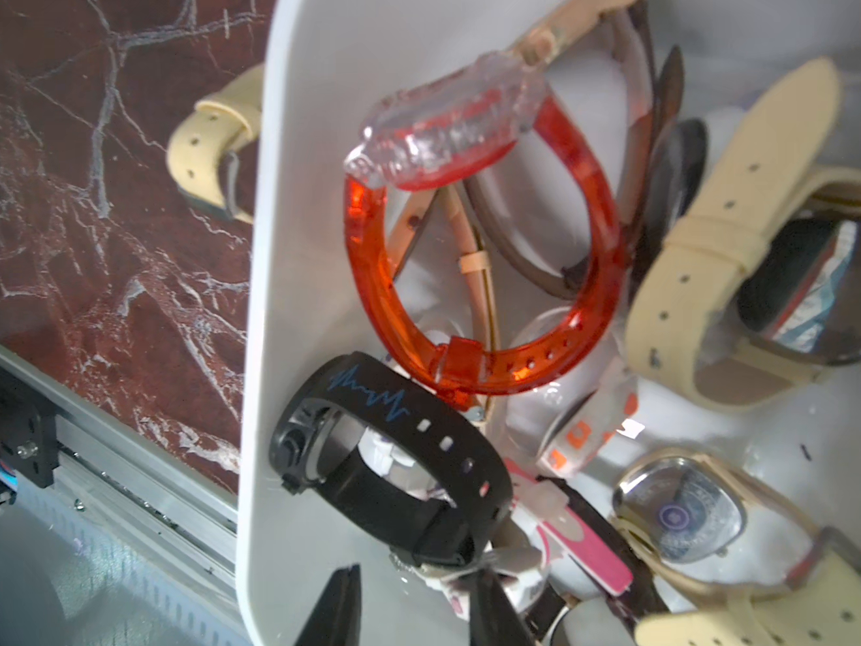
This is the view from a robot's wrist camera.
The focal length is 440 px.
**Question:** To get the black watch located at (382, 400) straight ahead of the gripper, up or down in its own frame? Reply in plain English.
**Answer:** To aim directly at the black watch located at (382, 400), the end effector must shift, in its own frame, up.

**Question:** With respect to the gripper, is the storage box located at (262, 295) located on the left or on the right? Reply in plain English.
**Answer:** For alignment with the storage box located at (262, 295), the direction of travel is left.

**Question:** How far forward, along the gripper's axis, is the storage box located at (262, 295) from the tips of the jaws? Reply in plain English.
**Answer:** Along the gripper's pointing direction, the storage box located at (262, 295) lies ahead of the fingertips by 4.5 centimetres.

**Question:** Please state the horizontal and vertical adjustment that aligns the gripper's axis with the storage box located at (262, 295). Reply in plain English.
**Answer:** To center the storage box located at (262, 295) on the tool axis, the gripper moves 3.9 centimetres left and 4.6 centimetres up.

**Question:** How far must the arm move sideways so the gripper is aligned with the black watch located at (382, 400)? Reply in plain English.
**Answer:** The side offset from the fingertips to the black watch located at (382, 400) works out to 0.8 centimetres left.

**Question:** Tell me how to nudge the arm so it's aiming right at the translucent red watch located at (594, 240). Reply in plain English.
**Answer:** The end effector points straight at the translucent red watch located at (594, 240) after shifting 4.4 centimetres right and 6.1 centimetres up.

